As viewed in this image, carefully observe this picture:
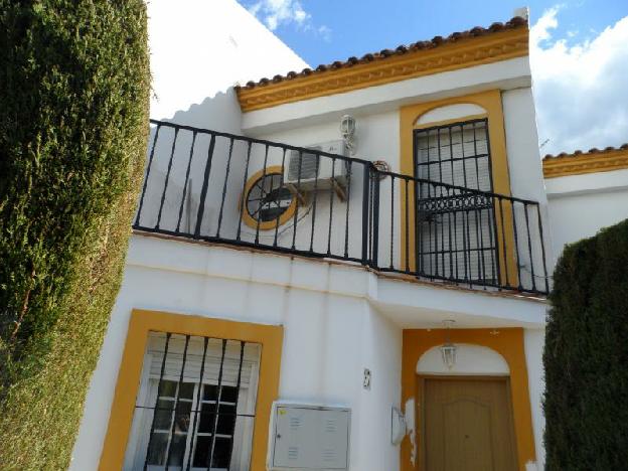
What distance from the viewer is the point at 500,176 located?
6541mm

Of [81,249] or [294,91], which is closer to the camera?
[81,249]

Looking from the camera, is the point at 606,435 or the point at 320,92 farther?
the point at 320,92

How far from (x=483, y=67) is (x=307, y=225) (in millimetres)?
3294

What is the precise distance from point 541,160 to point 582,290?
14.5ft

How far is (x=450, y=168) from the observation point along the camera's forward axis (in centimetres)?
706

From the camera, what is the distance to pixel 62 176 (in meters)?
2.41

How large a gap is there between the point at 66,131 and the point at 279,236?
4957 mm

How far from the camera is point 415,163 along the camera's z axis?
280 inches

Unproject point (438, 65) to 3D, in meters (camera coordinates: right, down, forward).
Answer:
(1.78, -2.43, 7.20)

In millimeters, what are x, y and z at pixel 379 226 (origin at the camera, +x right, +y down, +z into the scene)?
(894, -116, 6809)

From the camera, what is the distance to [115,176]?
261 cm

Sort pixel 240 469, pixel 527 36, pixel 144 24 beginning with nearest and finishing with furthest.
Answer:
1. pixel 144 24
2. pixel 240 469
3. pixel 527 36

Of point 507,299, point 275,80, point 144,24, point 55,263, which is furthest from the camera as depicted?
point 275,80

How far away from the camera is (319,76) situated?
7.71 m

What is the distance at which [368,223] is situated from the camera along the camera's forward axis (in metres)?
5.34

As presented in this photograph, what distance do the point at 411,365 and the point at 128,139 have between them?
4098 millimetres

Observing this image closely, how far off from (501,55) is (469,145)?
1.26 metres

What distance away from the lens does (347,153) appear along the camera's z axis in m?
7.40

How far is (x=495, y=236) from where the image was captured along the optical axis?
6.28 metres

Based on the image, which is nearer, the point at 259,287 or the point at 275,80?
the point at 259,287

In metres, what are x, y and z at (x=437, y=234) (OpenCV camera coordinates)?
(1.64, -0.01, 6.67)

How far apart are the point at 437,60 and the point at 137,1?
5.18 meters
